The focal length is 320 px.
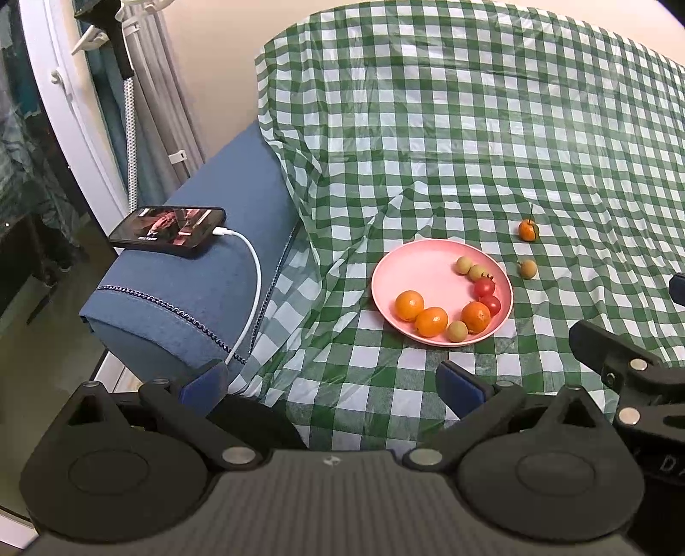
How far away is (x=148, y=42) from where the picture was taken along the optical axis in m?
0.604

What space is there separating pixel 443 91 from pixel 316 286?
20.92 inches

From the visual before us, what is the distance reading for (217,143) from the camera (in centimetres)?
99.8

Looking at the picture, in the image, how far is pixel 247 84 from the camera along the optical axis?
2.719 feet

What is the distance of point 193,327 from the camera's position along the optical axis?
0.278m

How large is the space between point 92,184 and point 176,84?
43.2 centimetres

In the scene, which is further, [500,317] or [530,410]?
[500,317]

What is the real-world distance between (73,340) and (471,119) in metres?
1.463

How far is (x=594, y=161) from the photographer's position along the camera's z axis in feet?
1.716

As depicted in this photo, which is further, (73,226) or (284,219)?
(73,226)

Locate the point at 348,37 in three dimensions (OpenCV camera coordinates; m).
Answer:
(0.033, -0.567, 0.564)

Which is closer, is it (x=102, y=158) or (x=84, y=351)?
(x=102, y=158)

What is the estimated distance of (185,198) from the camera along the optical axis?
0.409 m

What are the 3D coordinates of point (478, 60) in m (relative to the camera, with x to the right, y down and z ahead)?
(0.330, -0.515, 0.534)

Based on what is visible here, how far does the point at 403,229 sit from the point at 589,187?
480 mm

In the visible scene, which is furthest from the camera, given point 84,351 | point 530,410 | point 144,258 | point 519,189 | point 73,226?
point 73,226

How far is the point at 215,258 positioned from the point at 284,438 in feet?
0.689

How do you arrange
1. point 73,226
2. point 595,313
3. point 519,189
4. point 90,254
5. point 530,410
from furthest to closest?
point 73,226, point 90,254, point 519,189, point 595,313, point 530,410

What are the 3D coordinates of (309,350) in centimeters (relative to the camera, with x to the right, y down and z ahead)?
(-3.0, 7.8, 37.4)

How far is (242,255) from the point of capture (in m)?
0.354

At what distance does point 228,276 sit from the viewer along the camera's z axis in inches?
13.03

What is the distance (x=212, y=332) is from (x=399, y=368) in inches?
8.30

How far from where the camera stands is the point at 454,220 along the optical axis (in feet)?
1.781
